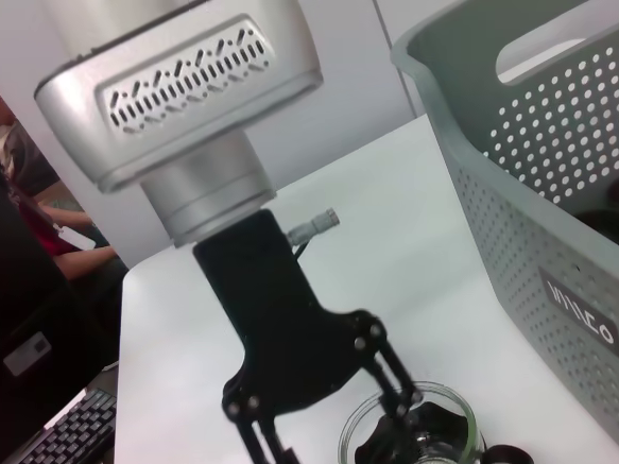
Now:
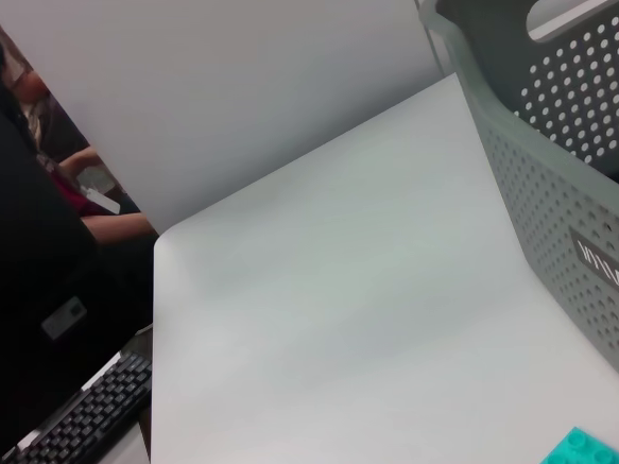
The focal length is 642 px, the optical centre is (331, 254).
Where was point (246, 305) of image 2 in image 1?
[216, 342]
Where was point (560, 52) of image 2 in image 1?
[528, 95]
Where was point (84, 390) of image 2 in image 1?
[47, 428]
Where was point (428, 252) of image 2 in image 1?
[400, 289]
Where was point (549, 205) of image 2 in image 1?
[518, 244]
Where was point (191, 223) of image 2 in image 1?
[162, 257]
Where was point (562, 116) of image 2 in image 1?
[530, 157]
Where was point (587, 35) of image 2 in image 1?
[555, 79]
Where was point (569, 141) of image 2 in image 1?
[538, 182]
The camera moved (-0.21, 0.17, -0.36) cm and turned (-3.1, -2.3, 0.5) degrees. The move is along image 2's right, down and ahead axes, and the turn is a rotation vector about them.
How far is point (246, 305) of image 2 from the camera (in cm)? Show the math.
In image 1: (216, 342)
Lens distortion: small
Corrected for the turn = (216, 342) rotated by (3.1, 2.3, -0.5) degrees = (244, 307)
Parallax in x = 244 − 246 = -2 px, too small to triangulate
Depth ≈ 57.4 cm
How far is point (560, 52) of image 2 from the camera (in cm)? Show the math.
In image 1: (528, 95)
Lens distortion: small
Corrected for the turn = (528, 95) rotated by (3.1, 2.3, -0.5) degrees = (558, 53)
Parallax in x = 558 − 560 = -2 px, too small to triangulate
Depth ≈ 41.9 cm
